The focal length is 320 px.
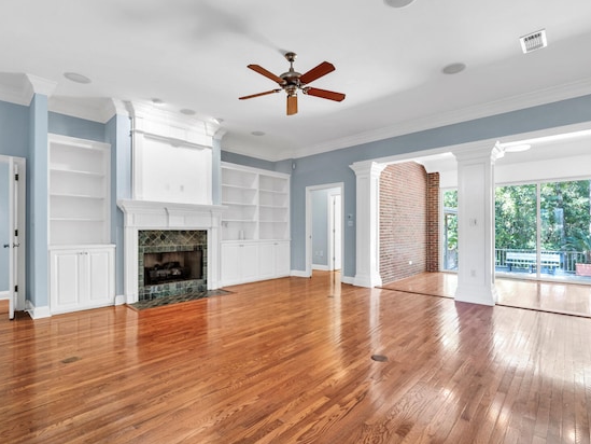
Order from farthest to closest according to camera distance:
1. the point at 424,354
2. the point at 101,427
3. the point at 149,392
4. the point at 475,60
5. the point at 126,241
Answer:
the point at 126,241 → the point at 475,60 → the point at 424,354 → the point at 149,392 → the point at 101,427

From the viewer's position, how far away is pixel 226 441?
1.78 metres

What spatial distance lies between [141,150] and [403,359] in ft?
15.6

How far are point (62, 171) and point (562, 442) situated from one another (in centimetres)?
625

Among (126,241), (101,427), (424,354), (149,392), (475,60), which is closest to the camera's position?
(101,427)

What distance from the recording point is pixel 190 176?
19.0 feet

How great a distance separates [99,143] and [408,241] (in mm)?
6509

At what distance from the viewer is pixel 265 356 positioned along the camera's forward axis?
2.94 metres

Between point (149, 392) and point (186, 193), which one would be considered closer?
point (149, 392)

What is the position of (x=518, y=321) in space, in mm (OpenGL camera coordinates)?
(2809, -1253, -3940)

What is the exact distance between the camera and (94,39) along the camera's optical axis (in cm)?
329

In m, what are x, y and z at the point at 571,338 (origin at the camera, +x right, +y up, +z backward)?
(2.92, -1.24, -3.29)

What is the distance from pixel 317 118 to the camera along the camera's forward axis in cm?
556

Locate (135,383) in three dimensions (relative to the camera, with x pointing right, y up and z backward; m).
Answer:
(-1.21, -1.22, -2.47)

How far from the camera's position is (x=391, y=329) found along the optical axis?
3672 millimetres

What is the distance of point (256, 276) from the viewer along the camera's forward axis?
7.06 metres

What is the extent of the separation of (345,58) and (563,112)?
10.3 feet

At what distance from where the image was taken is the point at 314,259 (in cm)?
923

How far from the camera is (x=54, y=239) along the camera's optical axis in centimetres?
502

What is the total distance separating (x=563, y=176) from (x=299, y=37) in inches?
263

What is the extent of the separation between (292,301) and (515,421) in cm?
351

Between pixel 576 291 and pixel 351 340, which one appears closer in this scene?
pixel 351 340
